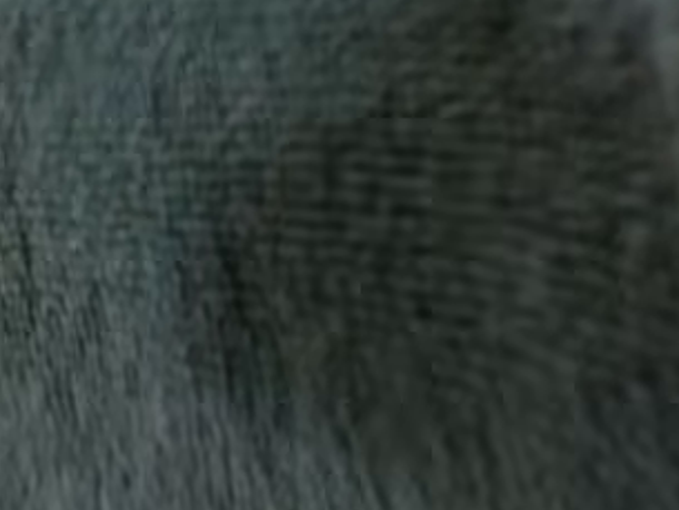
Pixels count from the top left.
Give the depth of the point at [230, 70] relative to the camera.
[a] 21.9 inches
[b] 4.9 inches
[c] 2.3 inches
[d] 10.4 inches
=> b
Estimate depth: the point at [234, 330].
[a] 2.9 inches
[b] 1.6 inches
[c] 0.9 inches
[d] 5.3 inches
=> d
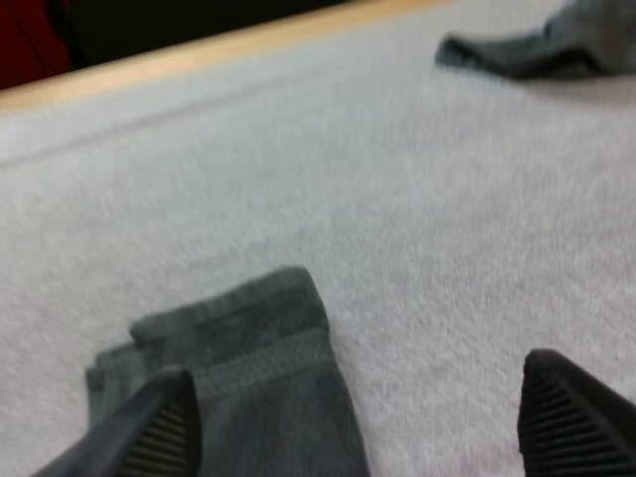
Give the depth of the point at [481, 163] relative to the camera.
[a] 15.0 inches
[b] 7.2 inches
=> a
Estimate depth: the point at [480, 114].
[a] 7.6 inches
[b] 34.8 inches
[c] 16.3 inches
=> c
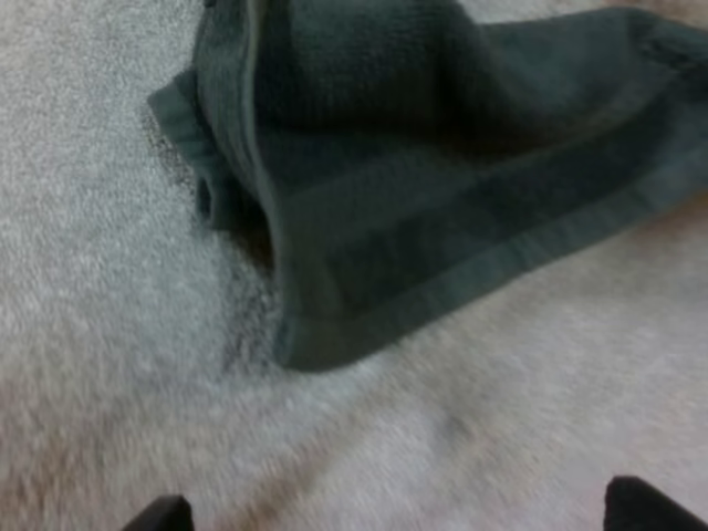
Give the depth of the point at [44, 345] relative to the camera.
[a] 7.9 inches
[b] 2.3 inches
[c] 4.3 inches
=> a
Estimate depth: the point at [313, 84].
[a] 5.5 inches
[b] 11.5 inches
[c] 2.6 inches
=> a
